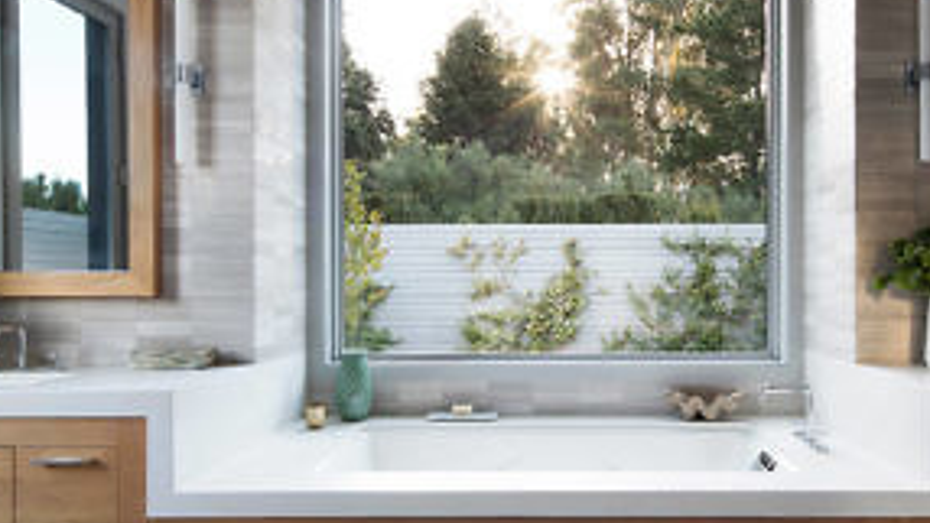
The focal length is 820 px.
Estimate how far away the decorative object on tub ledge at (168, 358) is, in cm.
262.6
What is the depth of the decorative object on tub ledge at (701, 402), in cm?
307.0
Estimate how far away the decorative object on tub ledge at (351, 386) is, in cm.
306.1
